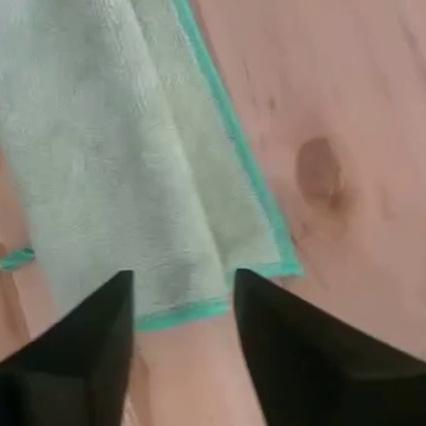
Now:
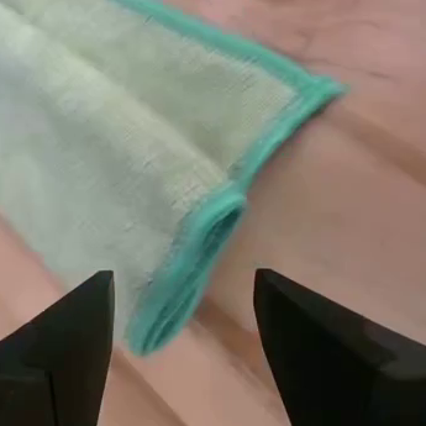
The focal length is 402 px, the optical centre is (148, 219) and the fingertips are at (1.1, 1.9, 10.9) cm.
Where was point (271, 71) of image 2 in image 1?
[276, 233]
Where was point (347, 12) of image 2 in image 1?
[332, 239]
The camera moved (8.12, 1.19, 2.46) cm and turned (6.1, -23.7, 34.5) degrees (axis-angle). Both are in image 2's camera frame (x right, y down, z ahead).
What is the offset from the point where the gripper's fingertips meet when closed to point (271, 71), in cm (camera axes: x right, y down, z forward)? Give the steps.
Same point in image 1: (276, 233)
Lens distortion: small
With the camera's turn undone = (276, 233) rotated by (-6.1, 23.7, -34.5) degrees = (483, 131)
Disparity in x = 483 - 271 = 212 px
Pixels from centre = 483 - 148 = 335 px
Depth = (focal length * move right - pixels from centre * move ahead) / disparity = (402 * 8.12 - 335 * 2.46) / 212 = (3264.24 - 824.1) / 212 = 2440.14 / 212 = 11.5 cm
Right of the camera = (x - centre x) * depth / focal length = (271 - 148) * 11.5 / 402 = 3.5 cm
Down from the camera = (y - centre y) * depth / focal length = (71 - 219) * 11.5 / 402 = -4.2 cm
Offset = (right, down, depth) - fingertips = (3.5, -4.2, 11.5) - (1.1, 1.9, 10.9) = (2.4, -6.1, 0.6) cm
Between the fingers? no
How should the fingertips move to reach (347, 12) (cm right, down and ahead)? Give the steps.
Same point in image 1: (332, 239)
Lens distortion: small
With the camera's turn undone = (332, 239) rotated by (-6.1, 23.7, -34.5) degrees = (567, 88)
Disparity in x = 567 - 347 = 220 px
Pixels from centre = 567 - 148 = 419 px
Depth = (focal length * move right - pixels from centre * move ahead) / disparity = (402 * 8.12 - 419 * 2.46) / 220 = (3264.24 - 1030.74) / 220 = 2233.5 / 220 = 10.2 cm
Right of the camera = (x - centre x) * depth / focal length = (347 - 148) * 10.2 / 402 = 5.0 cm
Down from the camera = (y - centre y) * depth / focal length = (12 - 219) * 10.2 / 402 = -5.3 cm
Offset = (right, down, depth) - fingertips = (5.0, -5.3, 10.2) - (1.1, 1.9, 10.9) = (3.9, -7.2, -0.7) cm
Between the fingers? no
